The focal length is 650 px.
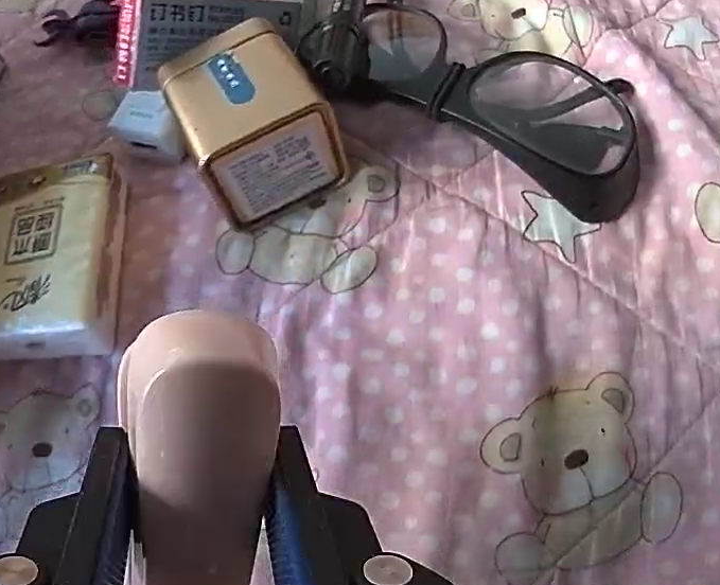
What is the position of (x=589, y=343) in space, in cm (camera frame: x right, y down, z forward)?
(7.4, 1.6, 19.9)

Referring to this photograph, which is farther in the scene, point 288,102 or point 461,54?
point 461,54

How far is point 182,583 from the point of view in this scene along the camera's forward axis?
0.357ft

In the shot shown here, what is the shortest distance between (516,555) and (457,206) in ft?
0.380

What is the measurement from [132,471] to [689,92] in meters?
0.246

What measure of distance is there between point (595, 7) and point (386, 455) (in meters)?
0.210

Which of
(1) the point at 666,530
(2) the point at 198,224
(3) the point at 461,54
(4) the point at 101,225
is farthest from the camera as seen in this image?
(3) the point at 461,54

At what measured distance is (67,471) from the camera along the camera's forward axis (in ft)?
0.648

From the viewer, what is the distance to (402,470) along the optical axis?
0.621 feet

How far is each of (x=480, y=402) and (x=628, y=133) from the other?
113 millimetres

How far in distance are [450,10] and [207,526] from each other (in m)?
0.242

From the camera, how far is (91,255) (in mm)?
207

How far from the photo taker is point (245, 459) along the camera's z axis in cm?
10.2

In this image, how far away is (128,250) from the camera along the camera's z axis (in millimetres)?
233

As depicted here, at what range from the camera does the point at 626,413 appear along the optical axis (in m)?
0.188

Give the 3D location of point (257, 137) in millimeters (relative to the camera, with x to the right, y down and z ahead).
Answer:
(-31, -48, 197)

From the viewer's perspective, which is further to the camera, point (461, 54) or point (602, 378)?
point (461, 54)

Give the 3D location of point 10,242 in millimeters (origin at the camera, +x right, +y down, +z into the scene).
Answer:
(-126, -18, 213)

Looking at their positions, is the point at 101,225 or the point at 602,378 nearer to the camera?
the point at 602,378

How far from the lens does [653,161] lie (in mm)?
222

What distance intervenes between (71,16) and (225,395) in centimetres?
29.9

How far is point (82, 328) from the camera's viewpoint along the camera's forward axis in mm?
198

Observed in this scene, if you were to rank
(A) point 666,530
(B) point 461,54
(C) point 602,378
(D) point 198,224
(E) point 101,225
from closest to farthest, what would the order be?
(A) point 666,530 < (C) point 602,378 < (E) point 101,225 < (D) point 198,224 < (B) point 461,54
